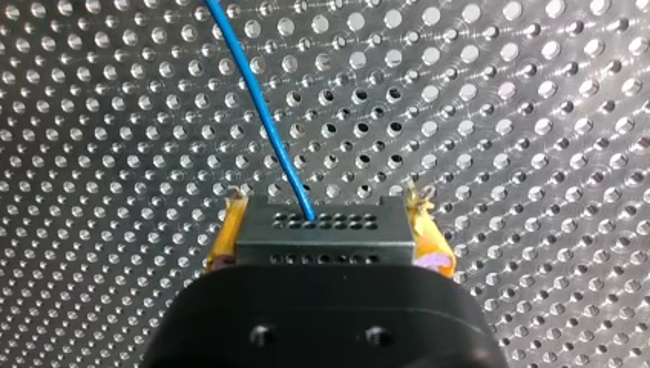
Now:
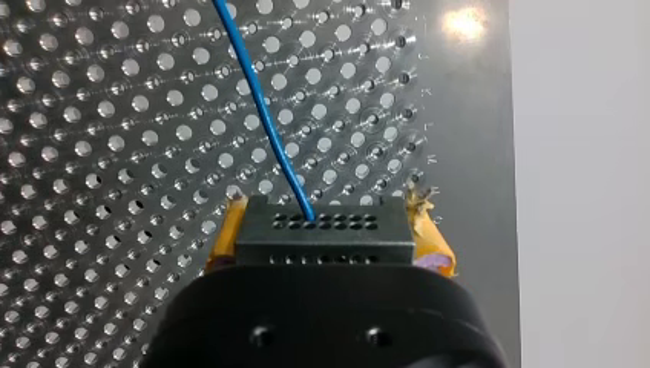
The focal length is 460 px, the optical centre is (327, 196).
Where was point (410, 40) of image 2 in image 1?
out of view
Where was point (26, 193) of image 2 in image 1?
[428, 55]
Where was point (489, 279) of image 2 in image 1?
out of view
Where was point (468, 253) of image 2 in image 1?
out of view
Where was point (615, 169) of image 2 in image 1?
out of view
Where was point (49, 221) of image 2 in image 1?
[442, 90]
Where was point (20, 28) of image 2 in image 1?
out of view
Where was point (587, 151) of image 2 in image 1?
out of view
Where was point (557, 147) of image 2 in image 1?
out of view
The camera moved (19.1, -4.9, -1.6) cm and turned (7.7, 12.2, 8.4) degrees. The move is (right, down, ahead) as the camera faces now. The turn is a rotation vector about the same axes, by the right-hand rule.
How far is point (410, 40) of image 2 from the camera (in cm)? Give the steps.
Match in image 1: out of view, so can't triangulate
Depth ≈ 28.9 cm
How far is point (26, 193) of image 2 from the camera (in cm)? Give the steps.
Match in image 1: (428, 55)
Lens distortion: small
With the camera's turn undone = (428, 55) rotated by (-7.7, -12.2, -8.4) degrees = (311, 117)
Shift in x = 311 - 26 = 285 px
Pixels from centre = 311 - 327 = -16 px
Depth = (focal length * move right - pixels from centre * move ahead) / shift = (460 * 19.1 - (-16) * (-1.6)) / 285 = (8786 - 25.6) / 285 = 8760.4 / 285 = 30.7 cm
